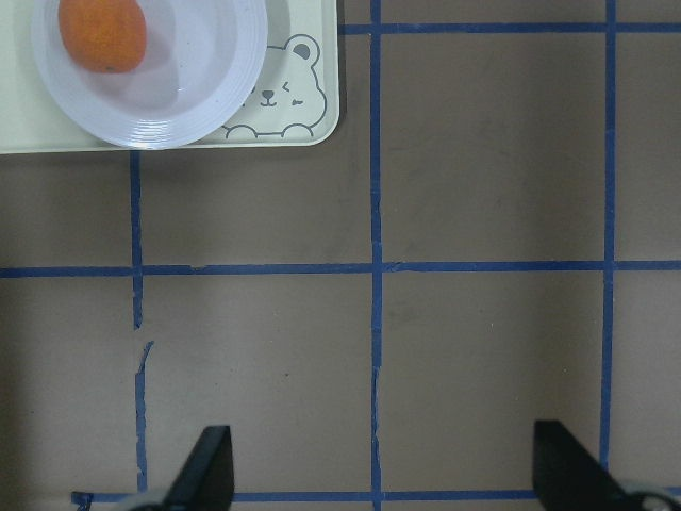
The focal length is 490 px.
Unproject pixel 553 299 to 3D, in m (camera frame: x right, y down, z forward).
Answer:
(0.218, 0.046, 0.511)

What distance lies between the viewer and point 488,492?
52.0cm

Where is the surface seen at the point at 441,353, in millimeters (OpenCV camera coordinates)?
(102, 102, 513)

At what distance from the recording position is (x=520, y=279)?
510 millimetres

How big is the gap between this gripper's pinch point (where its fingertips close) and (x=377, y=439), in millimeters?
381

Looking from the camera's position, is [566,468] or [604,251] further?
[604,251]

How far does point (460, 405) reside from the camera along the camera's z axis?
515 millimetres

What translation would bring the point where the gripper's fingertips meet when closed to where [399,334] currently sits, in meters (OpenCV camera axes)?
(0.047, 0.024, 0.351)

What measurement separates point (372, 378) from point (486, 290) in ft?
0.49

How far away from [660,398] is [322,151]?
1.428 ft

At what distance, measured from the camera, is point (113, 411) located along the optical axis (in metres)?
0.51

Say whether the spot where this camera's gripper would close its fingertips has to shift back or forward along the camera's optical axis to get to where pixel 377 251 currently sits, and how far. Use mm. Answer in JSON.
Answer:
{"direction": "forward", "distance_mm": 348}

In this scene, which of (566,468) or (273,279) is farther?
(273,279)

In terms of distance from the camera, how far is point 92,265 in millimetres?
502

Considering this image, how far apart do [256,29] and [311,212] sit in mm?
190

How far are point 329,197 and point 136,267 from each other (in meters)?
0.21

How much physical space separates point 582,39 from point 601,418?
39.1 cm

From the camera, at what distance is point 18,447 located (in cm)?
51.3

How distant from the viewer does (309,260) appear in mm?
506

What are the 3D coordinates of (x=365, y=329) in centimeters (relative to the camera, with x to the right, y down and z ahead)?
(2.3, 7.6, 51.1)

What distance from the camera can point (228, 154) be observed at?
50.1cm

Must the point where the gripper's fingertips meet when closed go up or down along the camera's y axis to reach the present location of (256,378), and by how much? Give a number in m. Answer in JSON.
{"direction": "down", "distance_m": 0.069}

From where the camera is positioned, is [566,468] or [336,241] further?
[336,241]

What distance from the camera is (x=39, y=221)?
0.50 meters

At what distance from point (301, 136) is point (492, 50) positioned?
211mm
